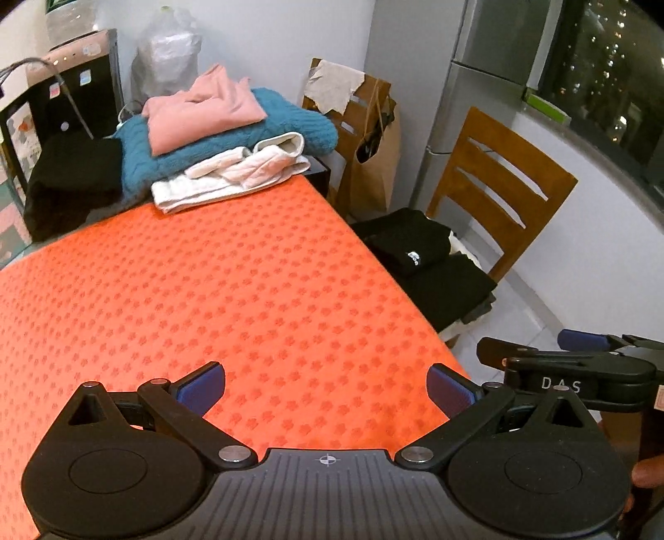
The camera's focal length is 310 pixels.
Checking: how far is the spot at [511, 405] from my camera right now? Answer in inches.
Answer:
I'd estimate 3.0 inches.
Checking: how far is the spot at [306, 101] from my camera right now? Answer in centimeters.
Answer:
It's about 109.9 centimeters away.
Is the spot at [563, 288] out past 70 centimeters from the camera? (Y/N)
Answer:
Y
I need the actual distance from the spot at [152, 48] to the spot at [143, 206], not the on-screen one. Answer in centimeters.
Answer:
Somewhere around 44.6 centimeters.
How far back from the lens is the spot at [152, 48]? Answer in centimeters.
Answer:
Roughly 49.5 centimeters.
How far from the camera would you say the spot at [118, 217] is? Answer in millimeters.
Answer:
Roughly 461 millimeters from the viewpoint.
